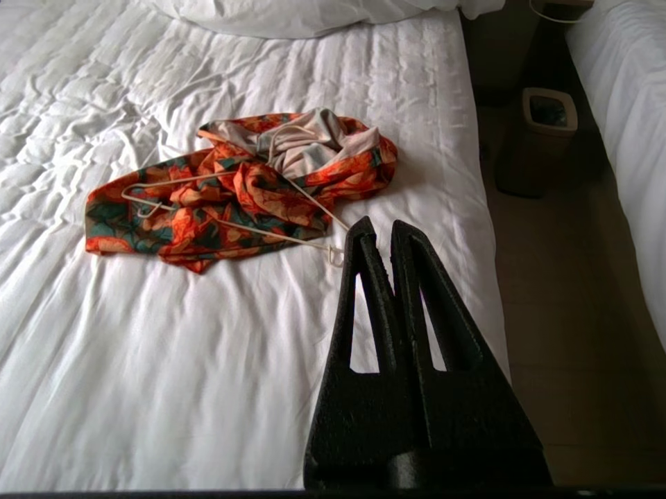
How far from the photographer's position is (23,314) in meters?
0.60

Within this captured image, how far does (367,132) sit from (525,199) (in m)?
1.06

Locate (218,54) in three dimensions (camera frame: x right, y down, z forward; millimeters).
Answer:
(-259, -442, 1019)

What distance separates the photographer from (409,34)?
42.46 inches

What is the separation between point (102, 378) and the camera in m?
0.55

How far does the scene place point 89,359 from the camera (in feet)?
1.86

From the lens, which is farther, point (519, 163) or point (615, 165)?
point (519, 163)

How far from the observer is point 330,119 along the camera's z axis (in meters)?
0.76

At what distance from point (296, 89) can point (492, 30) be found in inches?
43.47

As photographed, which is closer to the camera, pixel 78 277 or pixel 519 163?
pixel 78 277

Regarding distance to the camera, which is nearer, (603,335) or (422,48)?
(422,48)

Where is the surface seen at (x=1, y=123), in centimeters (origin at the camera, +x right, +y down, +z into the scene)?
(-61.5, -23.4, 85.1)

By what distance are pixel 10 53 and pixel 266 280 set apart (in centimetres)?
84.2

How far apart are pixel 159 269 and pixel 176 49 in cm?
62.6

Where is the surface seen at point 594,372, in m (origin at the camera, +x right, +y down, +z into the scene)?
(0.701, 0.331, 1.157)

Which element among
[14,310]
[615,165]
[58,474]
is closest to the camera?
[58,474]

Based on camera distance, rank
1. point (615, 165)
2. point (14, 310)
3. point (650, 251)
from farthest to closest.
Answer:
point (615, 165) > point (650, 251) > point (14, 310)

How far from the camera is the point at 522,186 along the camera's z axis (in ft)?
5.00

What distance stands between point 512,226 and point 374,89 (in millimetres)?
808

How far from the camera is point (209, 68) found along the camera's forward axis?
0.98m

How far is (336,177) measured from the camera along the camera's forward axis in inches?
27.85

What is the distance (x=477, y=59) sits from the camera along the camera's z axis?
1748mm

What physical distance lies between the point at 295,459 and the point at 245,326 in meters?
0.18
